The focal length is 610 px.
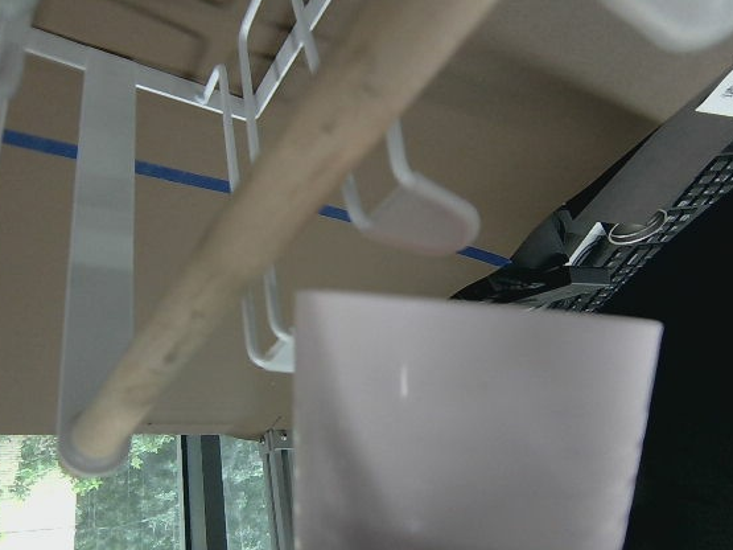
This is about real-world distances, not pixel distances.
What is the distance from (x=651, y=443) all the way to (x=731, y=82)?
0.875 ft

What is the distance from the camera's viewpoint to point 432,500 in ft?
0.32

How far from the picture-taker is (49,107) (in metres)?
0.28

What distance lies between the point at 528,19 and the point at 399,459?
254mm

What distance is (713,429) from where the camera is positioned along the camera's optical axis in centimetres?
40.2

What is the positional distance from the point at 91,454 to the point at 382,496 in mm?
102

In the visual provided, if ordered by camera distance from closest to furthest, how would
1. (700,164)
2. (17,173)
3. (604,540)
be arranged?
1. (604,540)
2. (17,173)
3. (700,164)

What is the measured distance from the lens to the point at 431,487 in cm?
9.7

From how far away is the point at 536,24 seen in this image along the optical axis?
29.2 cm

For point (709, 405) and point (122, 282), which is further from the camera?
point (709, 405)

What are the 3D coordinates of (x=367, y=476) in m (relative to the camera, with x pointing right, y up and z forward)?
(0.000, -0.033, 0.101)

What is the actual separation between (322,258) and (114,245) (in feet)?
0.73

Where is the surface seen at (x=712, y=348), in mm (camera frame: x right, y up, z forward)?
(233, -49, 405)

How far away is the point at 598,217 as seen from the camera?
0.52 meters

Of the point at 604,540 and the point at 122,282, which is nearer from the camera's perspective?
the point at 604,540

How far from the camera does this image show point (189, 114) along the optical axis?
29.9 cm

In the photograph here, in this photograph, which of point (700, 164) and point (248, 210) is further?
point (700, 164)

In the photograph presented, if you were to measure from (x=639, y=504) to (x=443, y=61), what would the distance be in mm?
489

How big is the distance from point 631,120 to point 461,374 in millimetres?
326

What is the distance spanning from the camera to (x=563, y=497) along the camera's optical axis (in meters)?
0.10

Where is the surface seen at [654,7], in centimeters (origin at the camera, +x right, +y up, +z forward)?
(4.5, 4.2, 9.4)

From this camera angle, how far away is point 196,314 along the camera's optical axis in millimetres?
117

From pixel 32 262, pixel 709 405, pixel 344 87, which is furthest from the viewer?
pixel 709 405
